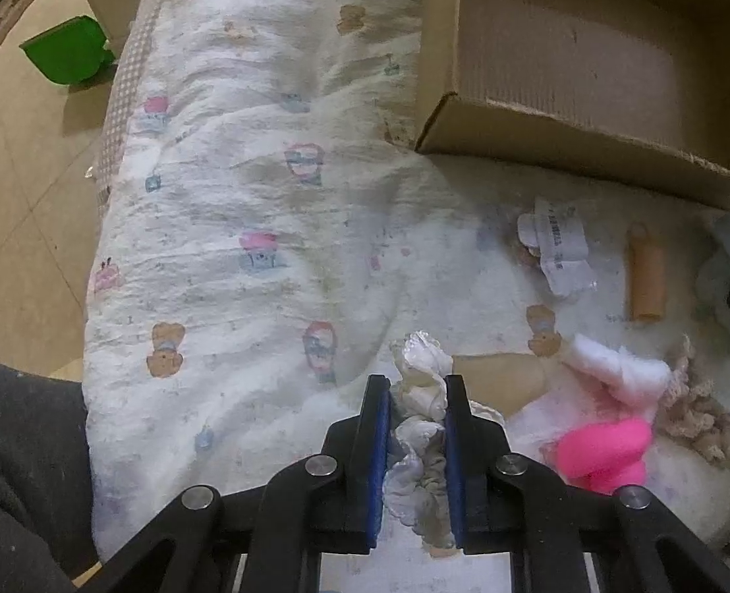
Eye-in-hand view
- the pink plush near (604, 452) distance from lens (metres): 0.14
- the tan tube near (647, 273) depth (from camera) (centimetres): 20
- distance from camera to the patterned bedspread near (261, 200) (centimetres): 20
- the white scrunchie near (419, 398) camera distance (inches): 4
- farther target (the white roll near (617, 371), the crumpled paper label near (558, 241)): crumpled paper label
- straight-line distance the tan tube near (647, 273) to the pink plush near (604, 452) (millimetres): 118
